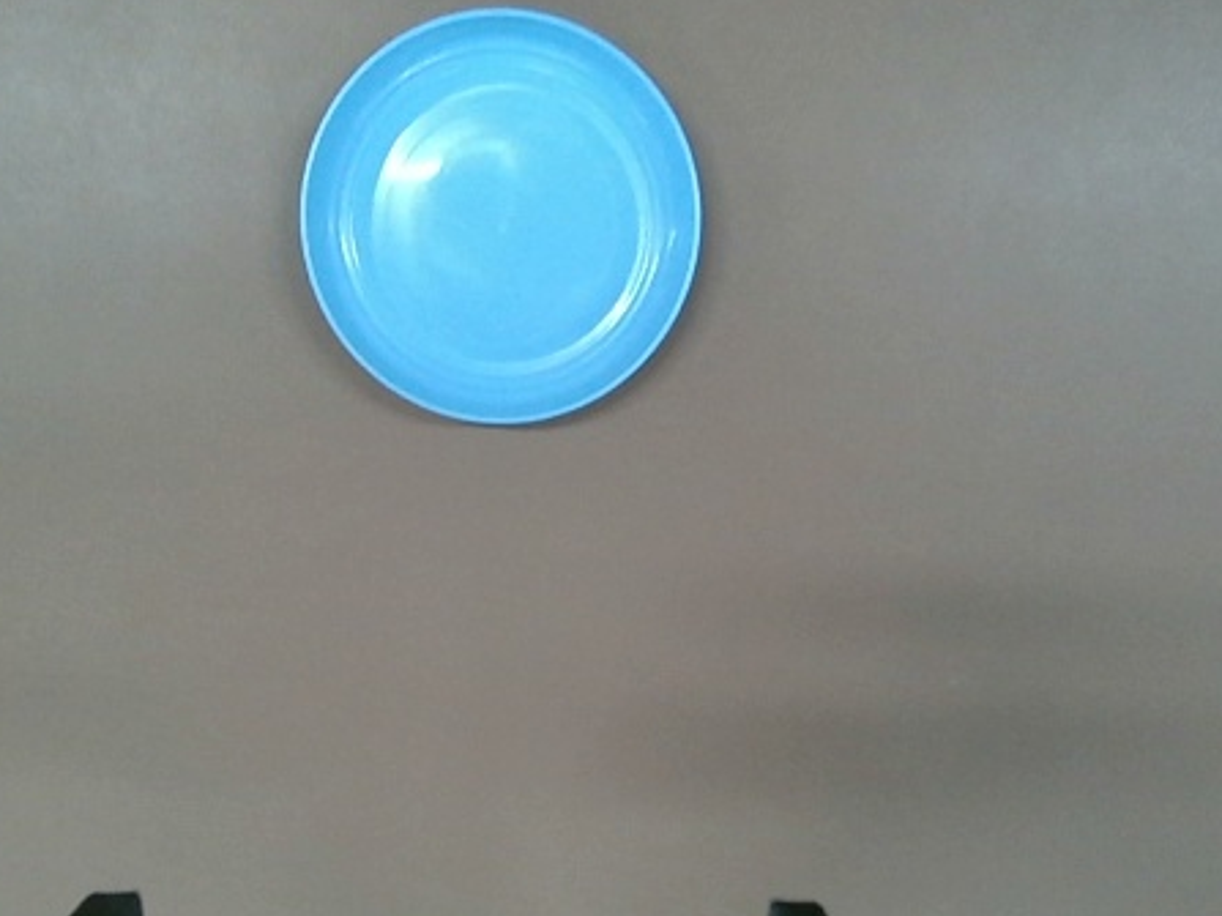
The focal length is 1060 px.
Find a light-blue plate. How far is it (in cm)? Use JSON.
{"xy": [501, 181], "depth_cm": 53.6}
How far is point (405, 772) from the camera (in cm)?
61.5
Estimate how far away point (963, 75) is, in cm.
52.7
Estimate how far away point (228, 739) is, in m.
0.613
